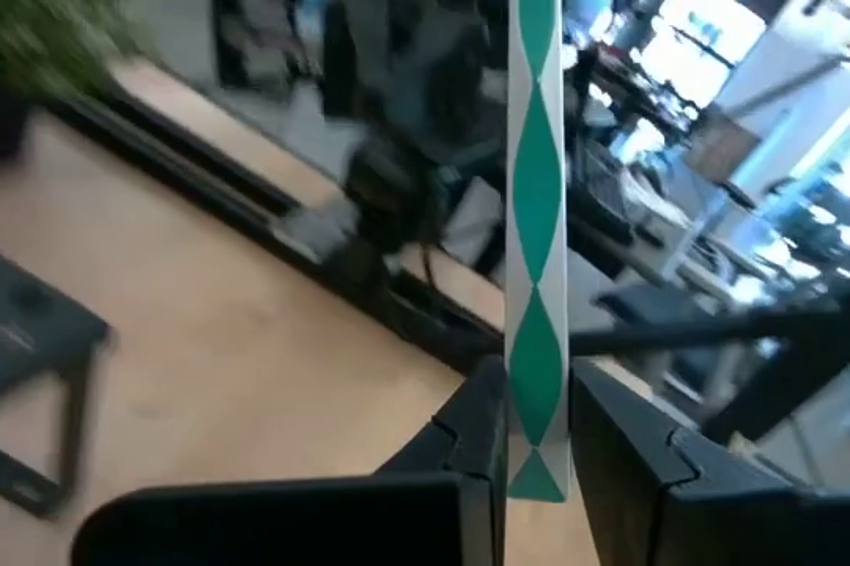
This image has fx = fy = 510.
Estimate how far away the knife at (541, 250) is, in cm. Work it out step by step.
Actual size ≈ 1.2 cm
Edge pixels: (505, 252), (566, 250)
Apparent size = √((566 − 505)² + (252 − 250)²) = 61 px
Distance from the camera = focal length × actual size ÷ apparent size = 510 × 1.2 ÷ 61 = 10.0 cm
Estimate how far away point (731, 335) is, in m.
0.391
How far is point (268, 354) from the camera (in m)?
0.386
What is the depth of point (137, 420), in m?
0.302
